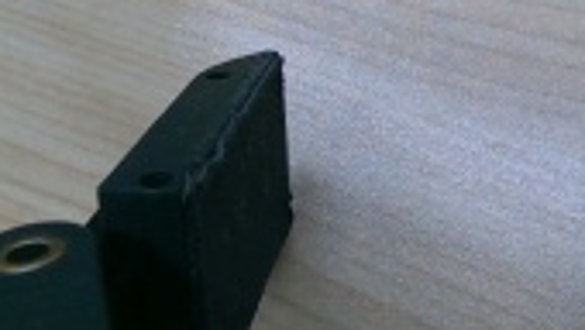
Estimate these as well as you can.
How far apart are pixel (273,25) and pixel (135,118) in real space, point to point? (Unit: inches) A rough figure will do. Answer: 1
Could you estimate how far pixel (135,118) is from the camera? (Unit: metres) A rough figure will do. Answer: 0.12
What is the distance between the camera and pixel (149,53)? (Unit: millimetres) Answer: 124
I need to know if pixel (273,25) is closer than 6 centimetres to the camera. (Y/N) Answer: N
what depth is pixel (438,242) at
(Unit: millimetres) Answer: 103
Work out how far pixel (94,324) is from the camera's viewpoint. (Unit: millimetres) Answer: 61
